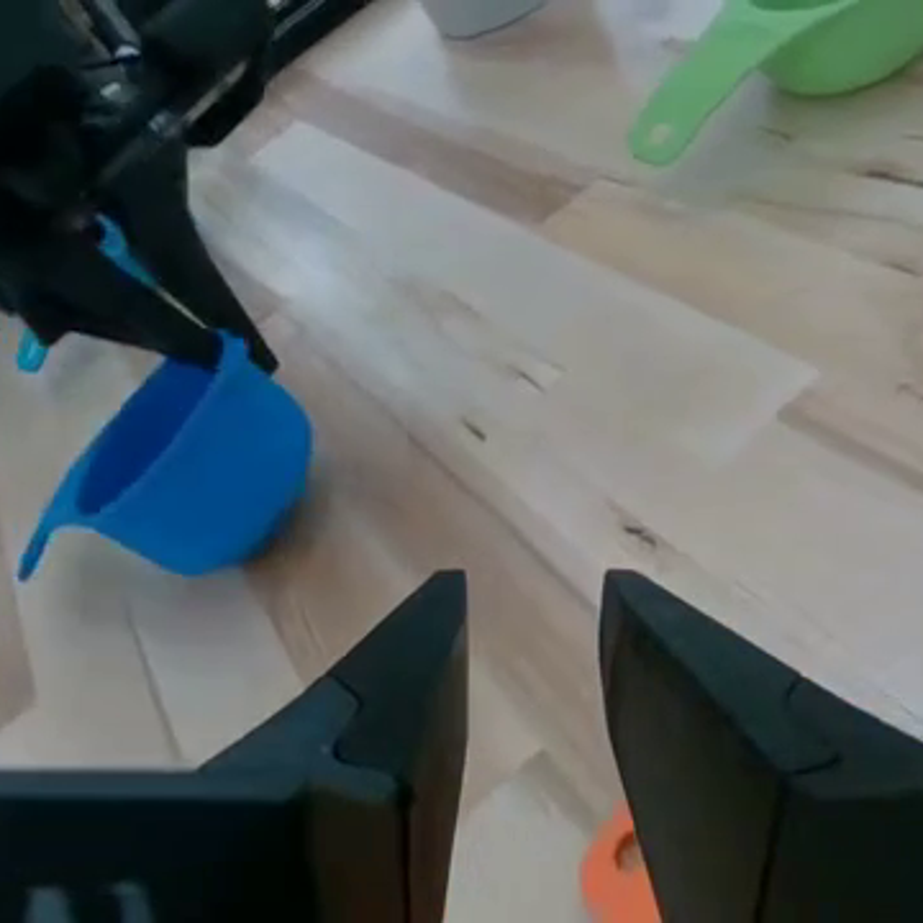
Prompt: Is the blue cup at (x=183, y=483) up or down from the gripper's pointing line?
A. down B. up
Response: A

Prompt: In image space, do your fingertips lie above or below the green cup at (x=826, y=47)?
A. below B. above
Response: A

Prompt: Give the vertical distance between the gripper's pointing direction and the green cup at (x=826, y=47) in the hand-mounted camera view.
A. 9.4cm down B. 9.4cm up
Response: B

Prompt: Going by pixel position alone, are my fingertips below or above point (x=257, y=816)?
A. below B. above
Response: B

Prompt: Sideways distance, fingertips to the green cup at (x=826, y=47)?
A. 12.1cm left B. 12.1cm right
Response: B

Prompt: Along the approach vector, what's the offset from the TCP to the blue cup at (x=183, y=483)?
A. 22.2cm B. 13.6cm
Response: B

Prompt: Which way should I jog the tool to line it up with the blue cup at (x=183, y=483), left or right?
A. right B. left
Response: B

